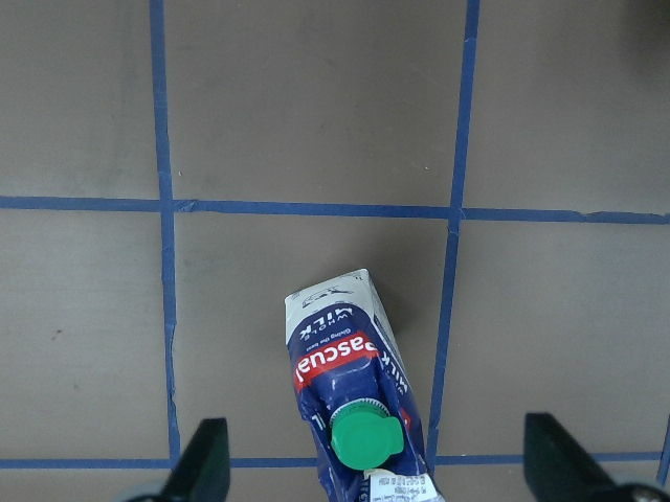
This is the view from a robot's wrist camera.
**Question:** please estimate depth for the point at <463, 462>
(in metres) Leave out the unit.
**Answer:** 0.468

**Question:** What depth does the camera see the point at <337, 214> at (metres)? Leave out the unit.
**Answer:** 0.402

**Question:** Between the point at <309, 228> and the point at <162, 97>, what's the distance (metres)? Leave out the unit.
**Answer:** 0.152

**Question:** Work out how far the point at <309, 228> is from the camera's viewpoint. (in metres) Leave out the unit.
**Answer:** 0.403

